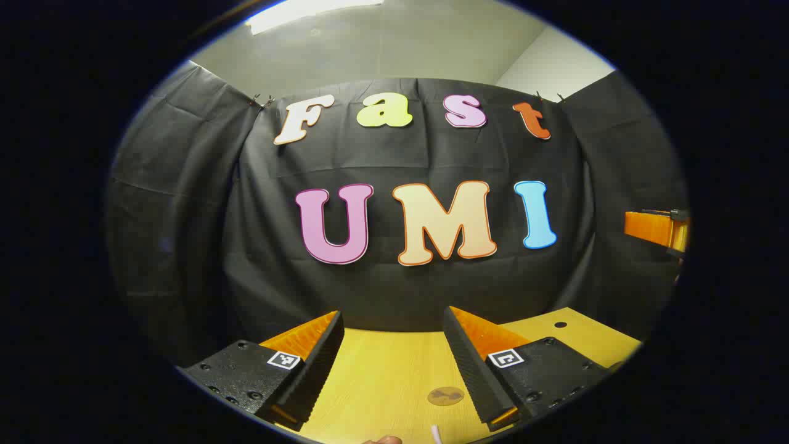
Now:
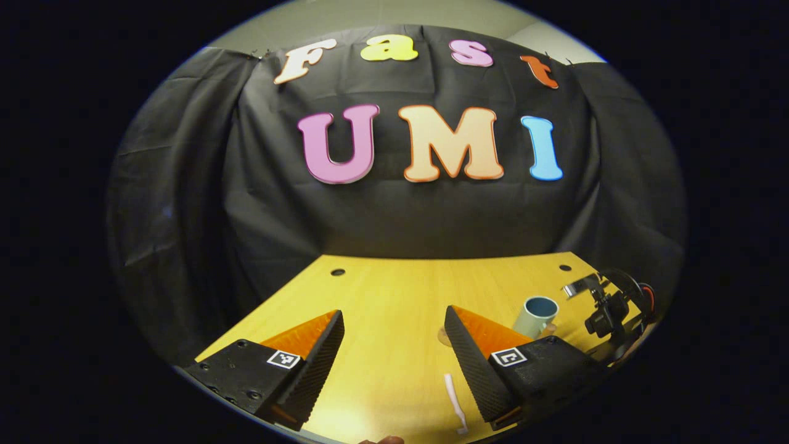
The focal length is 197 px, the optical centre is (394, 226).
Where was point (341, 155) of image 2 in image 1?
[336, 236]
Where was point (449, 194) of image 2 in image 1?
[443, 274]
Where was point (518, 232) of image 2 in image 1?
[512, 302]
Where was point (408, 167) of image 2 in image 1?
[402, 251]
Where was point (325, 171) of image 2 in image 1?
[322, 251]
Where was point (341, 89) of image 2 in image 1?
[337, 161]
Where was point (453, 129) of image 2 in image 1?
[447, 209]
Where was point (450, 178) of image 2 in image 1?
[444, 260]
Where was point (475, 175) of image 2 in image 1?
[468, 255]
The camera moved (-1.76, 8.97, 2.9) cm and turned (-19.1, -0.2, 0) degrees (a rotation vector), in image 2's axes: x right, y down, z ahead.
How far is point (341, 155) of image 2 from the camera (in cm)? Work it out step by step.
Match in image 1: (336, 236)
Lens distortion: too large to triangulate
Estimated depth ≈ 62.3 cm
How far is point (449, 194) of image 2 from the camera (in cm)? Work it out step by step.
Match in image 1: (443, 274)
Lens distortion: too large to triangulate
Estimated depth ≈ 65.2 cm
